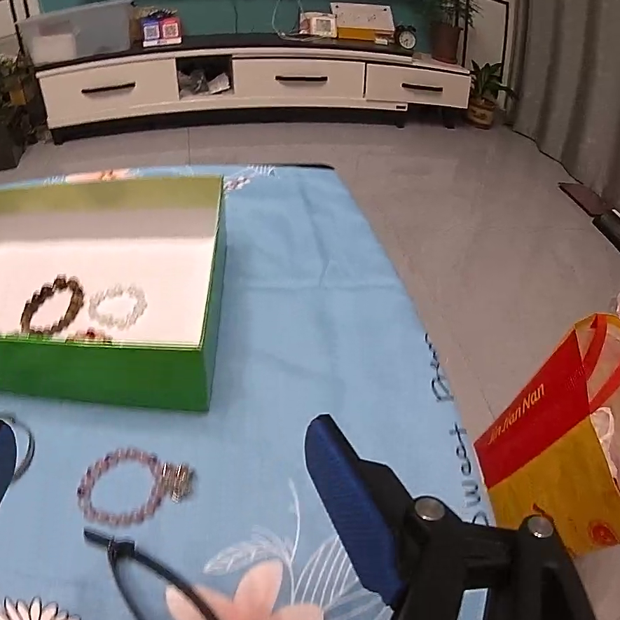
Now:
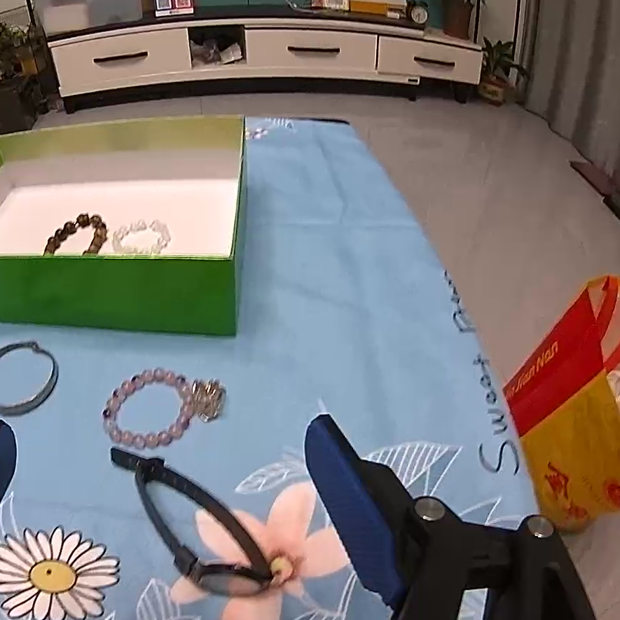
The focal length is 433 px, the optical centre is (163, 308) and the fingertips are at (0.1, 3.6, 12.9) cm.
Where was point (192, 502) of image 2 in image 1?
[162, 580]
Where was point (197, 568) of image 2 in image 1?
out of view
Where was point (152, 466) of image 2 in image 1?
[122, 548]
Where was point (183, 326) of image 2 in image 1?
[157, 401]
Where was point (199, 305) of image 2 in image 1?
[172, 381]
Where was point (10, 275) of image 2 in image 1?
out of view
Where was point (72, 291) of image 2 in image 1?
[49, 364]
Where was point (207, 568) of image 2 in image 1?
out of view
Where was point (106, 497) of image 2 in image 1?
[80, 571]
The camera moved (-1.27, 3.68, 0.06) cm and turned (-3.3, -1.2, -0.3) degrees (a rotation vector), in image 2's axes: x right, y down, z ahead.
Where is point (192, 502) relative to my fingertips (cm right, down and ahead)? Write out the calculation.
Match in image 1: (162, 580)
Lens distortion: too large to triangulate
Estimated depth: about 22.1 cm
Right of the camera: about 1.6 cm
Down from the camera: about 10.8 cm
From the fingertips = (right, down, depth) - fingertips = (1.6, 10.8, 22.1) - (0.1, 3.6, 12.9) = (1.5, 7.2, 9.2) cm
If I closed now, would that point be between the fingertips? no
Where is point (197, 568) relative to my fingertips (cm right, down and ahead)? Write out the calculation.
Match in image 1: out of view, so can't triangulate
Estimated depth: about 17.3 cm
Right of the camera: about 1.6 cm
Down from the camera: about 12.0 cm
From the fingertips = (right, down, depth) - fingertips = (1.6, 12.0, 17.3) - (0.1, 3.6, 12.9) = (1.5, 8.4, 4.4) cm
If I closed now, would that point be between the fingertips? no
